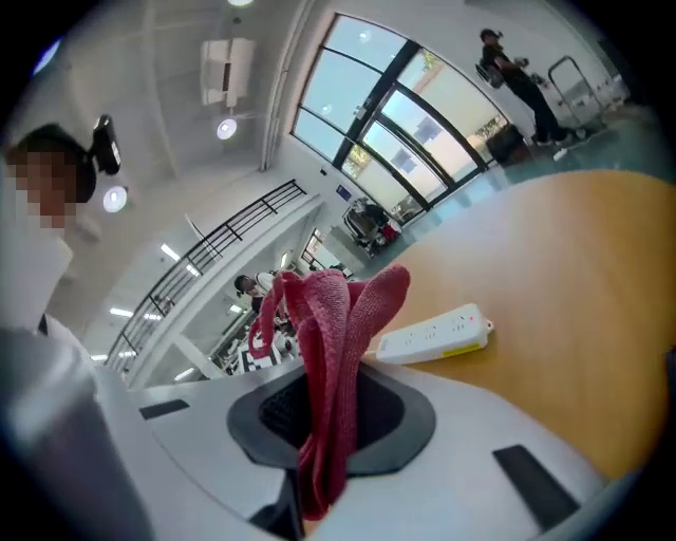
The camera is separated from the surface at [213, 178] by 390.3 centimetres.
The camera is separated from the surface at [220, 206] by 398.6 centimetres.
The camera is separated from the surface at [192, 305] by 286.9 centimetres.
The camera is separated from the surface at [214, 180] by 392.5 centimetres.
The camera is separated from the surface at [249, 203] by 434.5 centimetres.
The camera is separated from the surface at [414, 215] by 400.2 centimetres.
